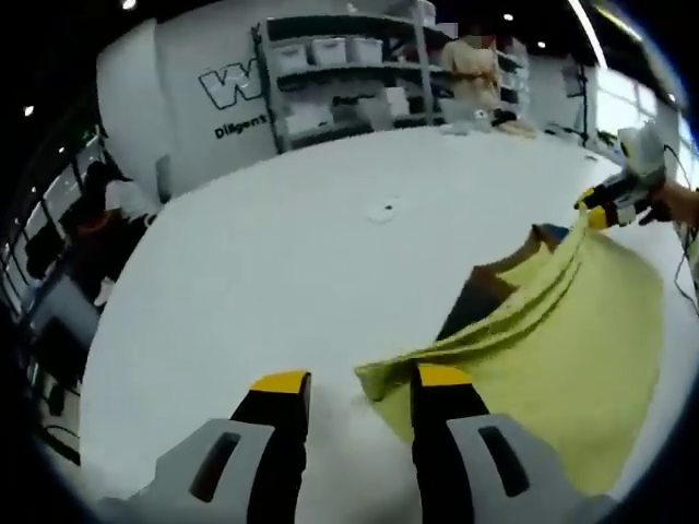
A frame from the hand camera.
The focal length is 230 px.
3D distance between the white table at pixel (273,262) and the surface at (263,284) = 3.3 centimeters.
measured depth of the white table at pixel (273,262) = 23.8 centimeters.
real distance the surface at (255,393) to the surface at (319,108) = 227.7 centimeters.
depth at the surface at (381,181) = 37.3 centimeters.
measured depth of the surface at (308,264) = 22.6 centimeters.
